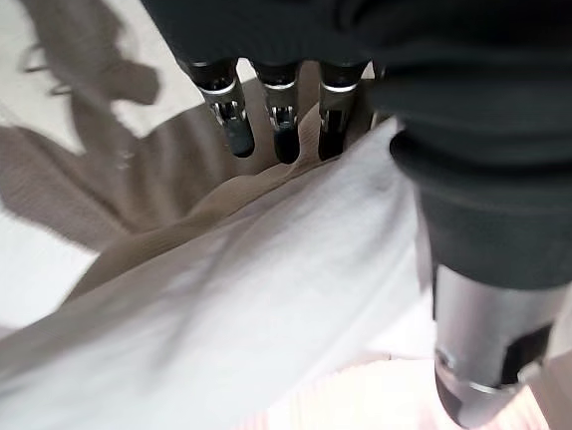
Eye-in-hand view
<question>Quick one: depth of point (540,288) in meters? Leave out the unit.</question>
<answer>0.076</answer>
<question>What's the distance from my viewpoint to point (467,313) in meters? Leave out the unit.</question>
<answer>0.090</answer>
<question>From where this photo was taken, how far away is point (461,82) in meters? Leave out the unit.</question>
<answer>0.053</answer>
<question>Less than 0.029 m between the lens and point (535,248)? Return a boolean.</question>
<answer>False</answer>
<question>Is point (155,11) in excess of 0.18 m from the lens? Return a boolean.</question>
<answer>False</answer>
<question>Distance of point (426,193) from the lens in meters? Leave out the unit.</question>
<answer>0.076</answer>
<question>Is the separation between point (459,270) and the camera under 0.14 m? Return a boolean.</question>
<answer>True</answer>
